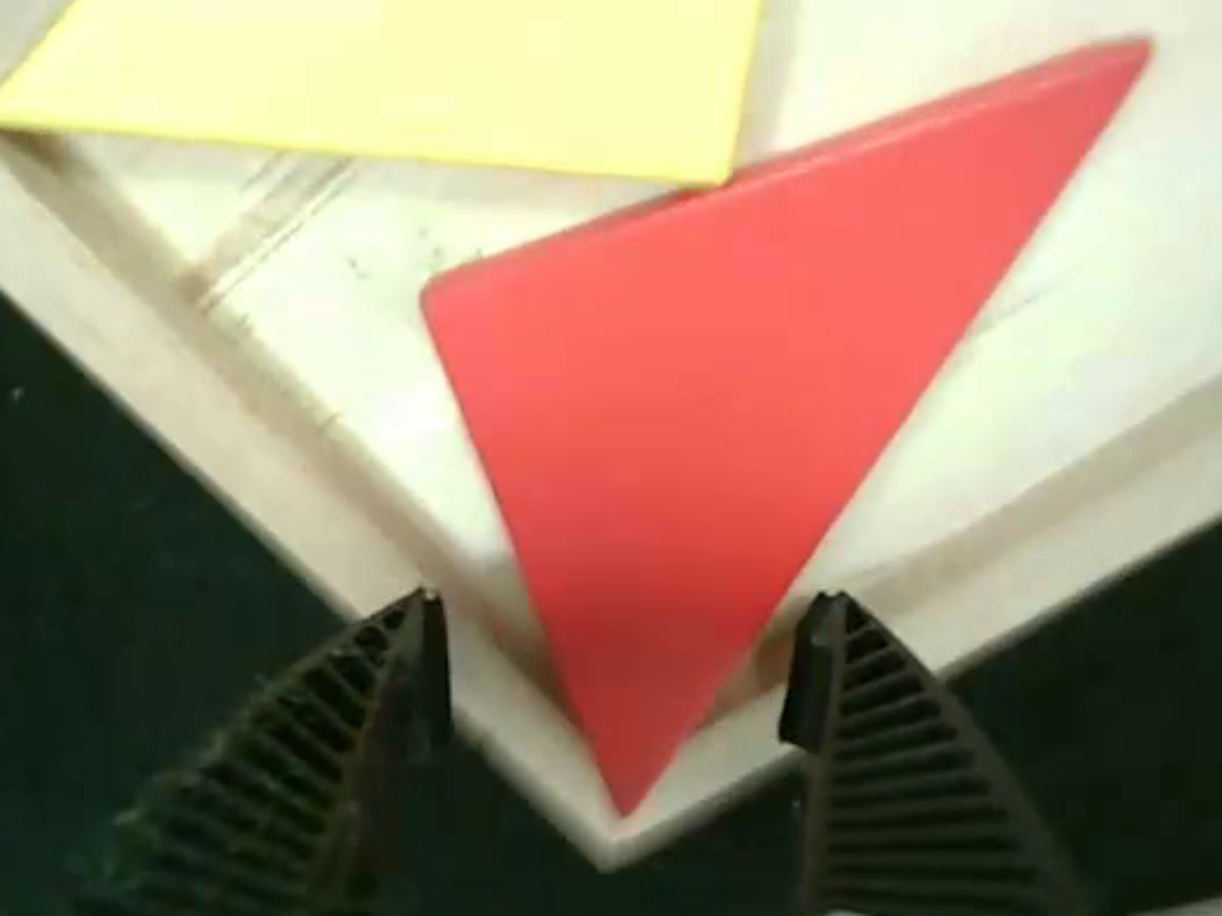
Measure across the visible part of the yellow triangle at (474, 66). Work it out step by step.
Real span ≈ 6.9 cm
Opposite edges: (19, 66), (750, 66)
Apparent span = 750 - 19 = 731 px
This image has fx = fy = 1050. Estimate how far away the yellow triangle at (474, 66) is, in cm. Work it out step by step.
Distance = focal length * real span / apparent span = 1050 * 6.9 / 731 = 9.9 cm
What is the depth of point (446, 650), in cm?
12.4
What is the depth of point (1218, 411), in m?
0.12
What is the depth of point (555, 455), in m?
0.12
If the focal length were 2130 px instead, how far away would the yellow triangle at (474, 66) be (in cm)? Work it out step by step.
Distance = focal length * real span / apparent span = 2130 * 6.9 / 731 = 20.1 cm
